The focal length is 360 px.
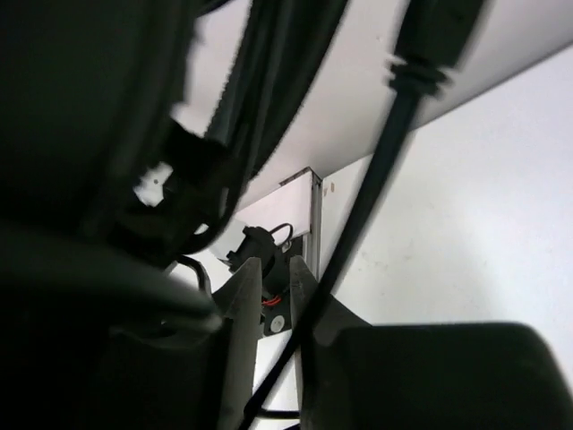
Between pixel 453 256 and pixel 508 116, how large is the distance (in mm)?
252

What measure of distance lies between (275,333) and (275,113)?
501 mm

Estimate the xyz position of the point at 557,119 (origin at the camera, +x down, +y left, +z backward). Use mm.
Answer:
(-135, -370, -480)

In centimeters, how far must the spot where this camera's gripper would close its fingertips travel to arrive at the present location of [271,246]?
45.1

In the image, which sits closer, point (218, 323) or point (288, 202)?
point (218, 323)

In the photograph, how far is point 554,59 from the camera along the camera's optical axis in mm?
545

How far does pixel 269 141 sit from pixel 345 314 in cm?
9.6

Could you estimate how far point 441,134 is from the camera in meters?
0.616

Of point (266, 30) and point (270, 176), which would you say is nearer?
point (266, 30)

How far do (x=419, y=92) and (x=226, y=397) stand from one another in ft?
0.223

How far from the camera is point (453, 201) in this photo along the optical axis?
0.517 metres

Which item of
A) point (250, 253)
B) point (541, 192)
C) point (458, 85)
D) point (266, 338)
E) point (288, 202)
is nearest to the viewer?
point (541, 192)

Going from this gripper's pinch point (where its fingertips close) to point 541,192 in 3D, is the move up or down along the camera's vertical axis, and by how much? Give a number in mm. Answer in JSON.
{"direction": "up", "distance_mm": 51}

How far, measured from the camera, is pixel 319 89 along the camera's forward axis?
0.715m

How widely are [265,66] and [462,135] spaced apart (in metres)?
0.538

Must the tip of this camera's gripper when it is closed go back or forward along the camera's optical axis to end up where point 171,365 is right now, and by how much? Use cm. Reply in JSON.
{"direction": "back", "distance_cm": 10.5}

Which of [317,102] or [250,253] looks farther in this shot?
[317,102]

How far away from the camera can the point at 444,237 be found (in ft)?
1.613

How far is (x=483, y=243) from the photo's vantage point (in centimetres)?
44.9

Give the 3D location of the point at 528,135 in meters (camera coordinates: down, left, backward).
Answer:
(-0.116, -0.341, -0.497)

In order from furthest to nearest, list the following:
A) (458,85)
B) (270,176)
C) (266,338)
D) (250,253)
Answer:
1. (270,176)
2. (458,85)
3. (266,338)
4. (250,253)

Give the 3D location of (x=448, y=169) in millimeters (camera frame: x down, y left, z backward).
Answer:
(-76, -254, -560)

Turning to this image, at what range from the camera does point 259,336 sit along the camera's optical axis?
610 millimetres

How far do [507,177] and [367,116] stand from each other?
343mm

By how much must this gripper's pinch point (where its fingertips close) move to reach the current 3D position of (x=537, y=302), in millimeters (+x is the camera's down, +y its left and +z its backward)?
(70, -268, -219)

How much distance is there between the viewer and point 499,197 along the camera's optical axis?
0.471m

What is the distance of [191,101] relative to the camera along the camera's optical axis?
2.396 feet
